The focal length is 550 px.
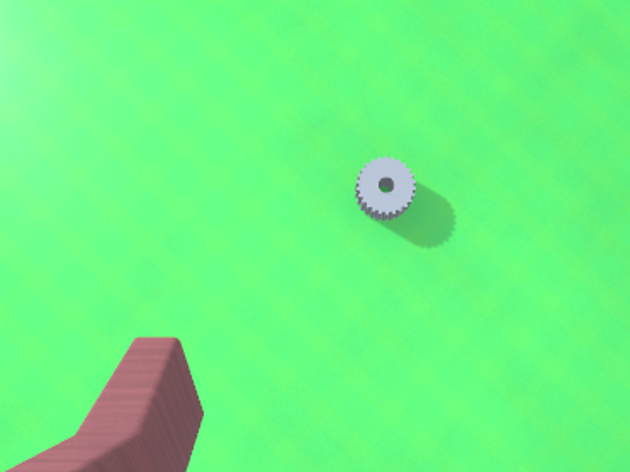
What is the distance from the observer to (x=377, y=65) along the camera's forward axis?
0.198 meters

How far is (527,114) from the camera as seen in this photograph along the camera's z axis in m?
0.193

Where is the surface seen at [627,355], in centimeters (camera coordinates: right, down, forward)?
(10.7, 4.1, 17.7)

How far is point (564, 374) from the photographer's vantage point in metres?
0.177

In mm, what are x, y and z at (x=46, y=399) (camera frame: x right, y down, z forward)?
(-83, 52, 183)

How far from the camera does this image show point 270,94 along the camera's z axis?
0.648 feet

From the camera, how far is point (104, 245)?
0.191 m

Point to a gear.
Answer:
(389, 180)

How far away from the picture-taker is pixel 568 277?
0.182 metres

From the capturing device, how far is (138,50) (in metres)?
0.202

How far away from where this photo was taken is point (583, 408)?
0.175 meters
